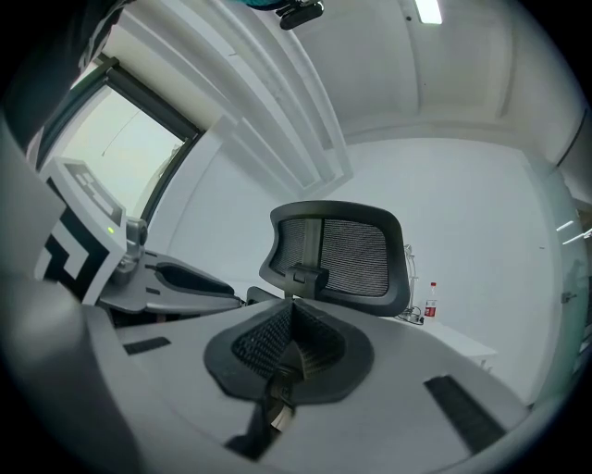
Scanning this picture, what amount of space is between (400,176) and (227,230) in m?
1.381

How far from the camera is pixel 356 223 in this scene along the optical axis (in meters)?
0.225

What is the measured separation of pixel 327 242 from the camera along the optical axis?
9.60 inches

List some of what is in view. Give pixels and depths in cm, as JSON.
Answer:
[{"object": "backrest", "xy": [338, 257], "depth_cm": 23.7}]

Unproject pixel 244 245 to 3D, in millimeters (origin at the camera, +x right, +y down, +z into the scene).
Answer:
(-344, 82, 893)

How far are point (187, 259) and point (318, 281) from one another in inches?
27.09

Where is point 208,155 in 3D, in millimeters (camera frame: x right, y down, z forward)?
(-467, -417, 613)

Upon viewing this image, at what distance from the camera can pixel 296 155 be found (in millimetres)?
1176

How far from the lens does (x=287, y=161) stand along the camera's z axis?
4.021 feet

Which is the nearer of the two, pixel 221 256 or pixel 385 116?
pixel 221 256

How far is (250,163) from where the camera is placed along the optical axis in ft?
2.944

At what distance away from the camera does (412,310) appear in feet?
1.969

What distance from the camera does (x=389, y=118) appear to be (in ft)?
4.282

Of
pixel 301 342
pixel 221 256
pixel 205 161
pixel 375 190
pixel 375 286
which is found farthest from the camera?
pixel 375 190

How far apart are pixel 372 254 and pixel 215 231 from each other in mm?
768

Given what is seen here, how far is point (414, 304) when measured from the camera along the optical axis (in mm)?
613

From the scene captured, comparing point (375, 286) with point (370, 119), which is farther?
point (370, 119)

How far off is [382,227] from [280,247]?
0.229m
